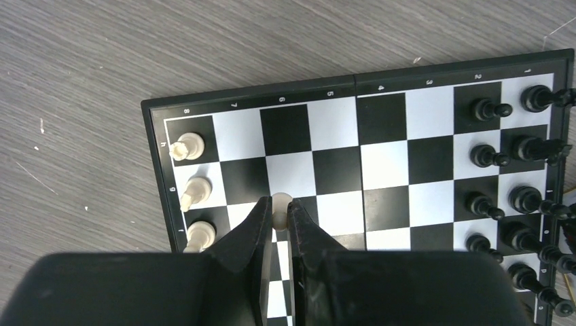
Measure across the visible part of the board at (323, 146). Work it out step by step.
Real size ~ 28.6 cm
Edge pixels: (147, 131), (563, 168)
Size in pixels = sqrt((563 - 147)**2 + (168 - 131)**2) = 418 px
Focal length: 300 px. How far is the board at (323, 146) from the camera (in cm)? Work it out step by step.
Distance from the camera = focal length * real size / size in pixels = 300 * 28.6 / 418 = 20.5 cm
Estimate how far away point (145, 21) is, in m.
0.197
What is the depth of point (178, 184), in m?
0.204
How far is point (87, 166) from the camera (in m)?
0.218
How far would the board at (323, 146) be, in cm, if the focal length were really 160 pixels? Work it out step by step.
Distance from the camera = focal length * real size / size in pixels = 160 * 28.6 / 418 = 10.9 cm
